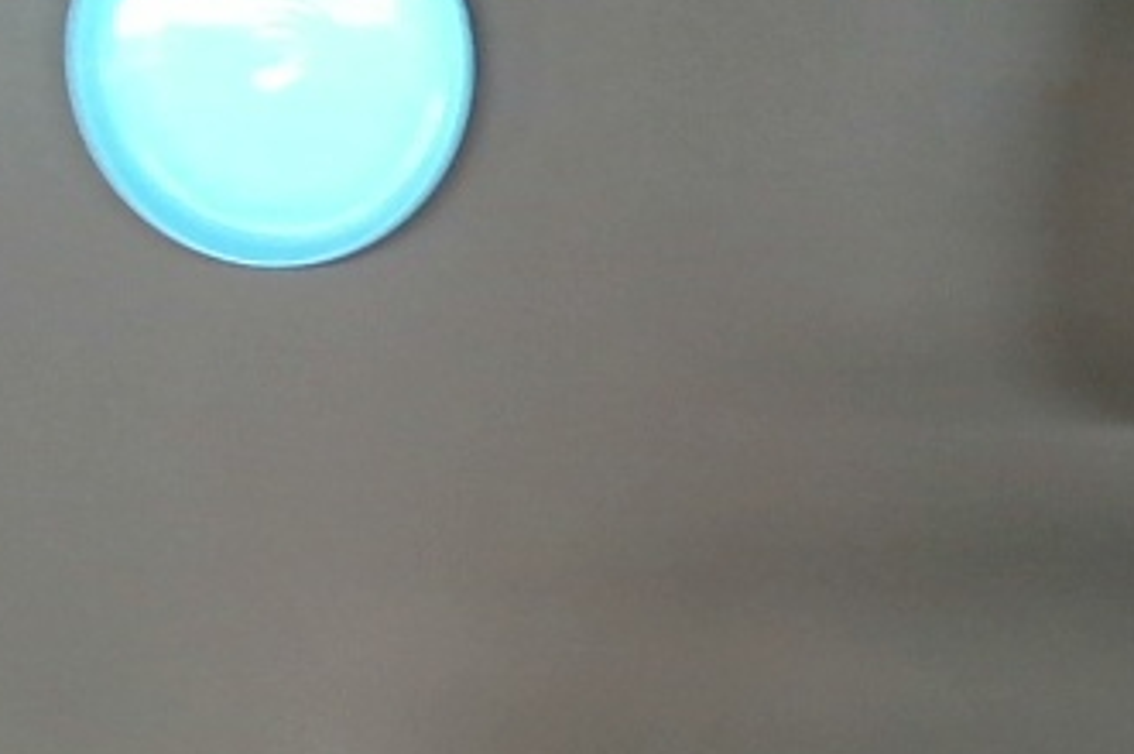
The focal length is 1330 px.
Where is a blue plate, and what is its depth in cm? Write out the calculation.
Pixel: (272, 39)
Opposite edges: (66, 58), (471, 58)
Size in the image = 471 - 66 = 405 px
True size ~ 18.8 cm
Depth = focal length * true size / size in the image = 1330 * 18.8 / 405 = 61.7 cm
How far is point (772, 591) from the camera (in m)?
0.686
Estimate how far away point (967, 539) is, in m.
0.678
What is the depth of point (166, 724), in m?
0.711
